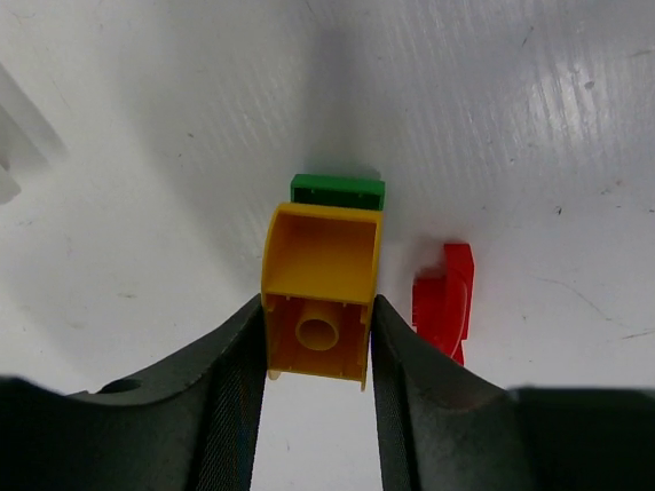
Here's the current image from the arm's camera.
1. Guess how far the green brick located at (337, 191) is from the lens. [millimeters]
Roughly 150 mm
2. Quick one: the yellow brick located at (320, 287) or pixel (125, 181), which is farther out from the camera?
Pixel (125, 181)
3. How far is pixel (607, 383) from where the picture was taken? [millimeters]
Roughly 189 mm
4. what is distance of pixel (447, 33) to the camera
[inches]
Roughly 5.2 in
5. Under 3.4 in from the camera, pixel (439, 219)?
No
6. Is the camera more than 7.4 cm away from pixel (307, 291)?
Yes
